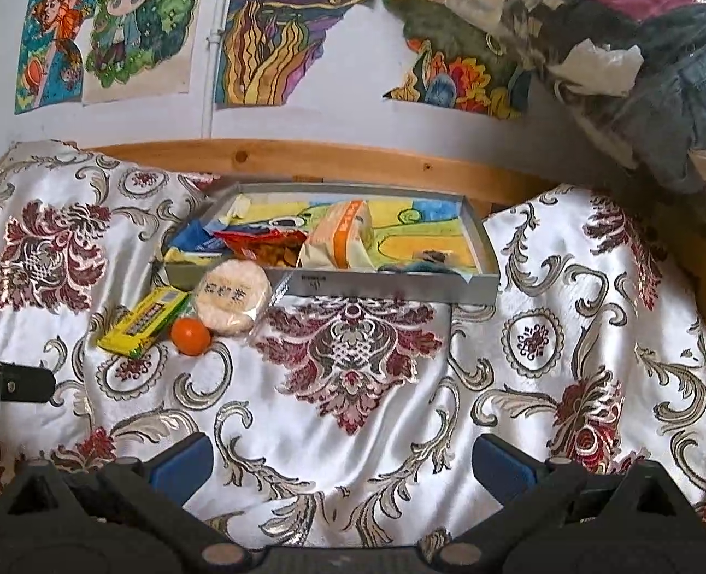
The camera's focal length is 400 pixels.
1. Depth order question: does the point at (598, 45) come after the point at (593, 164) going away from the camera?
Options: No | Yes
No
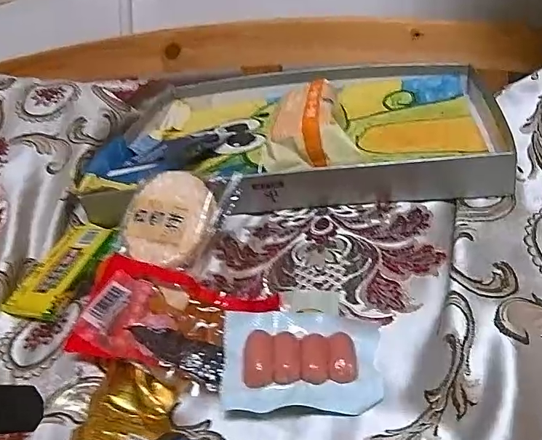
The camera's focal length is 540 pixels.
2. Depth order question: does the point at (23, 280) come after the point at (371, 7) going away from the camera?
Options: No | Yes
No
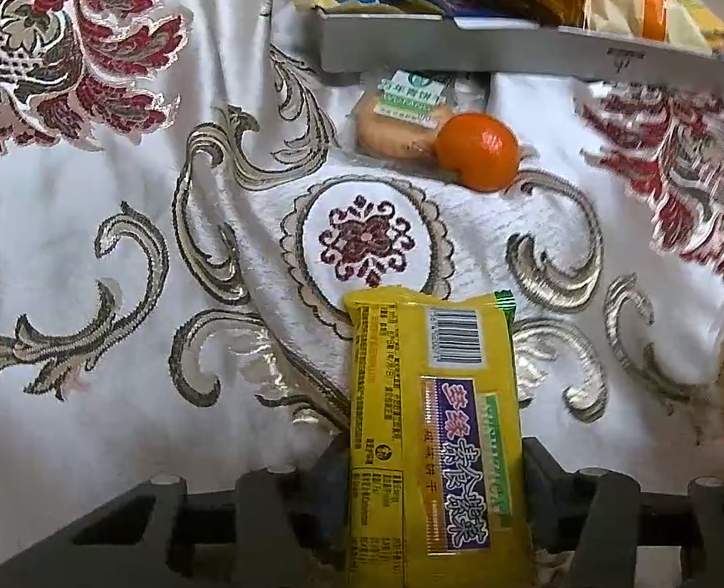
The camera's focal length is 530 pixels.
3. Depth order question: does the point at (289, 8) come after the point at (396, 206) going away from the camera?
Options: Yes | No
Yes
